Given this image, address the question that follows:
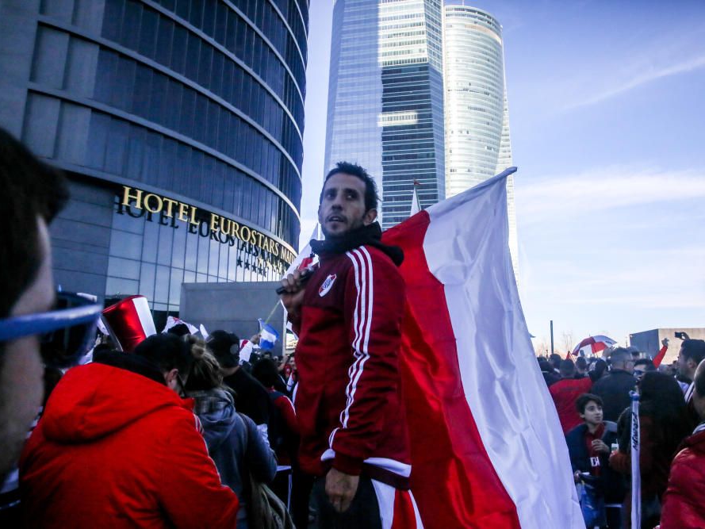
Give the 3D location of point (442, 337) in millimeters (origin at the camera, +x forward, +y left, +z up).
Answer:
(2773, -489, -394)

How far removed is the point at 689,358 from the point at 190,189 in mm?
25577

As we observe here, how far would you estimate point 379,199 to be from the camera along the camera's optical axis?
2913 millimetres

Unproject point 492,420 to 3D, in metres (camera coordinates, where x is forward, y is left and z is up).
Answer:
(2.67, -0.73, -0.81)

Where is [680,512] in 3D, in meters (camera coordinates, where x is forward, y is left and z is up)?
(2.08, -1.34, -1.01)

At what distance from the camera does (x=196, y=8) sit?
28368mm

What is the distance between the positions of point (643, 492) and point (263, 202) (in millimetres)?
30600

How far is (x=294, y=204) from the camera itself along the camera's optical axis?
3857 cm

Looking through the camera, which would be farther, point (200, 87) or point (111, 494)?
point (200, 87)

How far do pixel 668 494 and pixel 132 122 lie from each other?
26496mm

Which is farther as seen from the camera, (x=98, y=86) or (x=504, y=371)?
(x=98, y=86)

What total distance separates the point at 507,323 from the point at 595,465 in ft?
9.11

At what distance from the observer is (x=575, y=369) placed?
792cm

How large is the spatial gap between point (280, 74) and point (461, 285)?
3547 centimetres

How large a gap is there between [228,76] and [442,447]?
102 feet

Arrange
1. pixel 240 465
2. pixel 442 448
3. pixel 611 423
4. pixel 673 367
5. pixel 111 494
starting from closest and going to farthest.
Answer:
1. pixel 111 494
2. pixel 442 448
3. pixel 240 465
4. pixel 611 423
5. pixel 673 367

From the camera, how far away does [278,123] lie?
115 ft

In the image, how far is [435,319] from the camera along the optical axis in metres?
2.82

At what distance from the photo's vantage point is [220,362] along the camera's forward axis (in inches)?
173

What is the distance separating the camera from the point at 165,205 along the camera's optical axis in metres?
25.7

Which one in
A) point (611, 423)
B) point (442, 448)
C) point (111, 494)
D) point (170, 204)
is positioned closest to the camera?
point (111, 494)

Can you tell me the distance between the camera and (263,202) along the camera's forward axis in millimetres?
32790

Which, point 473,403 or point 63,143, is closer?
point 473,403
